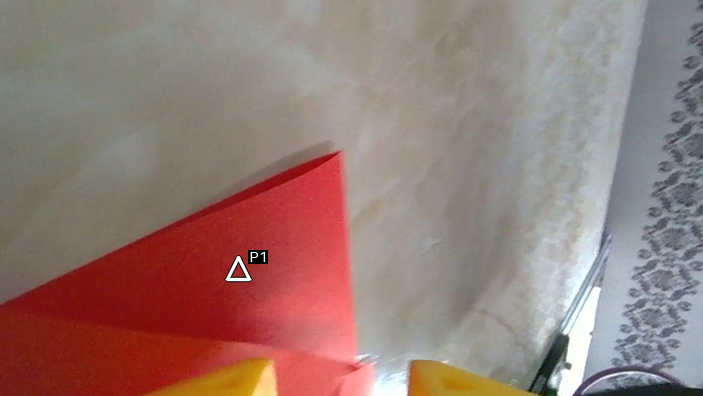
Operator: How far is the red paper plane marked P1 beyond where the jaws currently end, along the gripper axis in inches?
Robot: 0.5
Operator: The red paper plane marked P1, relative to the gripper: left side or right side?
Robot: left
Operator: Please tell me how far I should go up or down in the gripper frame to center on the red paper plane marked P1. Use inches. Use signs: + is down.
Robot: -0.7
